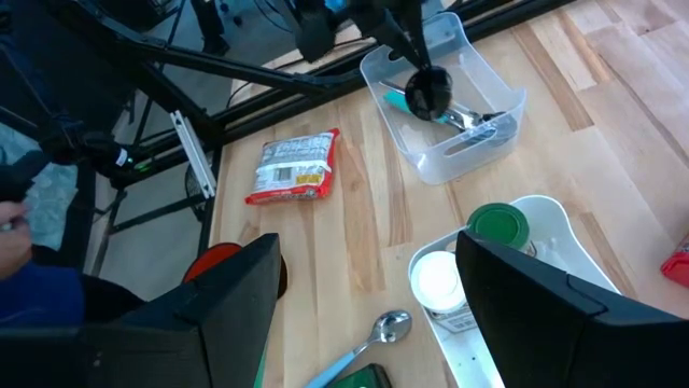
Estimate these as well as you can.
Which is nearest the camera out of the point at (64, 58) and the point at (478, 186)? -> the point at (478, 186)
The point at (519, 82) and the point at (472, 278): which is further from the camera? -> the point at (519, 82)
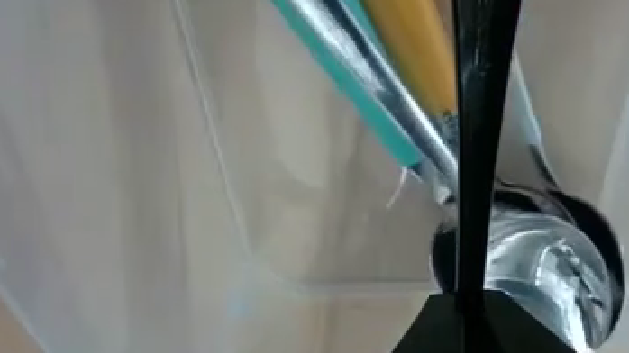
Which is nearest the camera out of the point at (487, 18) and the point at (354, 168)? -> the point at (487, 18)
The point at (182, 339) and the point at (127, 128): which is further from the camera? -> the point at (182, 339)
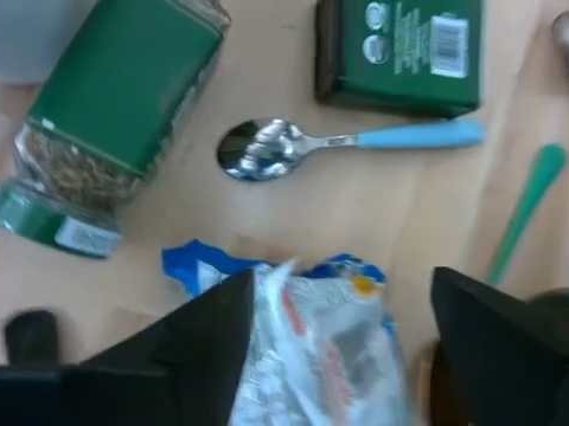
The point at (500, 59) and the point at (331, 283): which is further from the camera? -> the point at (500, 59)
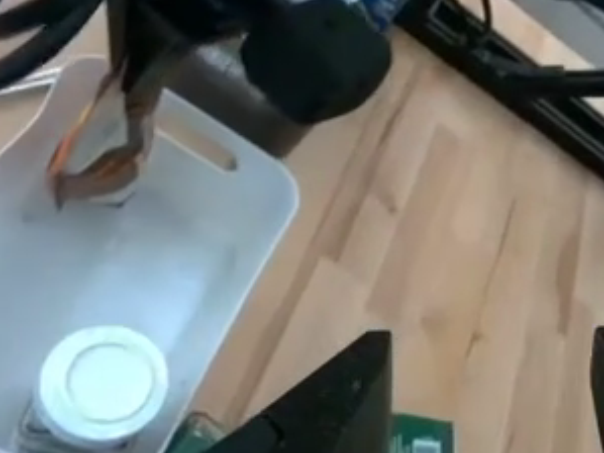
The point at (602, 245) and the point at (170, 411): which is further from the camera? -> the point at (602, 245)
